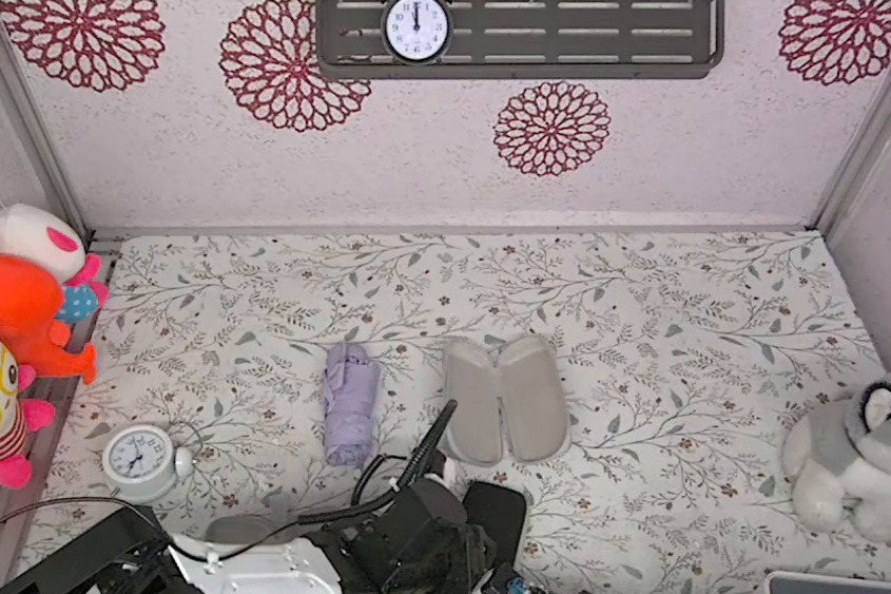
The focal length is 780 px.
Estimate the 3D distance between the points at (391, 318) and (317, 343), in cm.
11.2
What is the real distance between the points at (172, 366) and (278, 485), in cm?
24.4
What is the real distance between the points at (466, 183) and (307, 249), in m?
0.269
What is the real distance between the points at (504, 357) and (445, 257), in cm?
21.6
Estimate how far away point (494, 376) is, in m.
1.065
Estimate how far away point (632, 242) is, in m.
1.239
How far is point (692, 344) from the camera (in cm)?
111.0
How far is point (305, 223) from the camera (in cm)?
127.7
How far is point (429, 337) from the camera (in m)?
1.114
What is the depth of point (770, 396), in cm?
105.2
